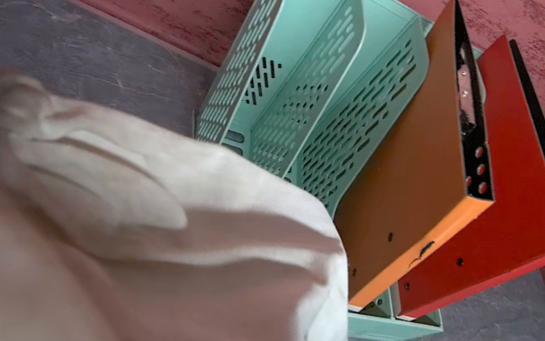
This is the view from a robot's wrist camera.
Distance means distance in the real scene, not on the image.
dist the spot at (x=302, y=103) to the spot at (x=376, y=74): 10.0 cm
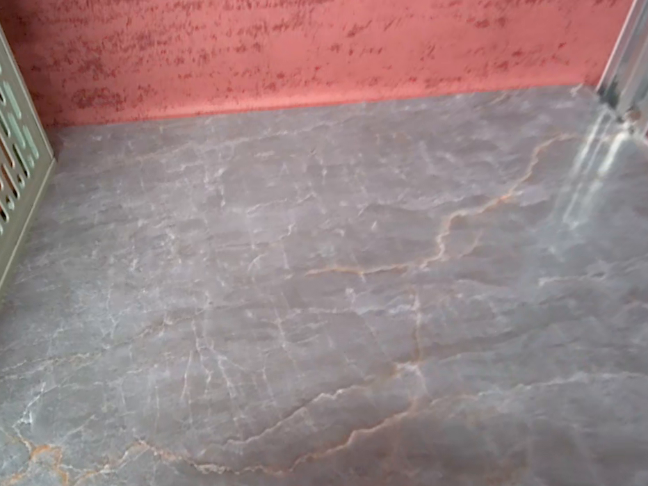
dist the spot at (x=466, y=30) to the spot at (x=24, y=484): 44.0 cm
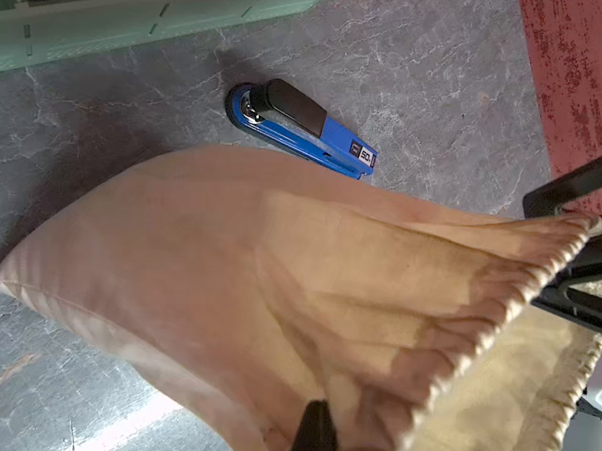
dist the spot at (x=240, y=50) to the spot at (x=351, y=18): 14.2 cm
